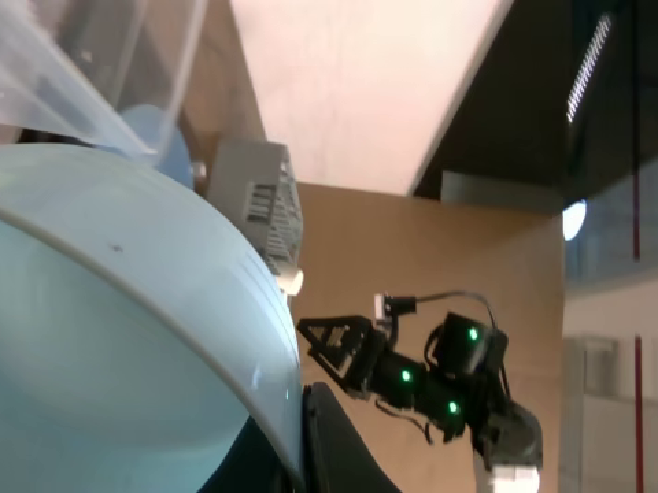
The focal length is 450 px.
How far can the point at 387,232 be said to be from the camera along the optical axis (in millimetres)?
1168

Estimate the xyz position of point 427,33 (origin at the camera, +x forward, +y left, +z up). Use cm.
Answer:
(64.7, -13.8, 30.5)

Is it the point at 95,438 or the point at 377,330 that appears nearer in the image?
the point at 95,438

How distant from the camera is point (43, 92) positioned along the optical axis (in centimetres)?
16.2

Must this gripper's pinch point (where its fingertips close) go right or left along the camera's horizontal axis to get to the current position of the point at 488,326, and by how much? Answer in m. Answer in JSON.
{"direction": "right", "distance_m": 0.185}

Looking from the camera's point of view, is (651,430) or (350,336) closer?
(350,336)

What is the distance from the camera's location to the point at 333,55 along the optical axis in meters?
0.706

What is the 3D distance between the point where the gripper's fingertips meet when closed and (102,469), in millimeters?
71

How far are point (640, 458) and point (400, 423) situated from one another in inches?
102.75

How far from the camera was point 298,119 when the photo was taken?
89.7cm

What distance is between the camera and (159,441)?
0.431 ft

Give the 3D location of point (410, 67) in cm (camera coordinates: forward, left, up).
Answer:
(72.1, -12.8, 28.5)

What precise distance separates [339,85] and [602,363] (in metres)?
3.184

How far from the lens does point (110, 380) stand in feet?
0.423

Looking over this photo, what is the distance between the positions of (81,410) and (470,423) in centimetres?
47.5

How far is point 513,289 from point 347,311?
1.356 feet

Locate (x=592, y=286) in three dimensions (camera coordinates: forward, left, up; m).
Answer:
(2.803, -1.582, -0.244)

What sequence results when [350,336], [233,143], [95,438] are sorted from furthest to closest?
[233,143]
[350,336]
[95,438]

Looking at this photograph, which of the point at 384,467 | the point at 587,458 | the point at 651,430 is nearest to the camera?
the point at 384,467

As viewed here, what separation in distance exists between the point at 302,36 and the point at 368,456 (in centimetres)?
70.3

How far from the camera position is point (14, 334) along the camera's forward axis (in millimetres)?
116

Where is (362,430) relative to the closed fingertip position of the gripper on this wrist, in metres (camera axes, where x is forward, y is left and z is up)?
(0.975, -0.087, -0.407)

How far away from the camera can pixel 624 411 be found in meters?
2.947

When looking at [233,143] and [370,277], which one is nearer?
[233,143]

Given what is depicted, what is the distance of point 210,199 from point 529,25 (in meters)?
0.503

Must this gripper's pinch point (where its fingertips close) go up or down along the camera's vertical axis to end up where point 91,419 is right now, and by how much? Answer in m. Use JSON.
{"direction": "down", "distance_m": 0.018}

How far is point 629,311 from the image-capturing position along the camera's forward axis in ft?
9.053
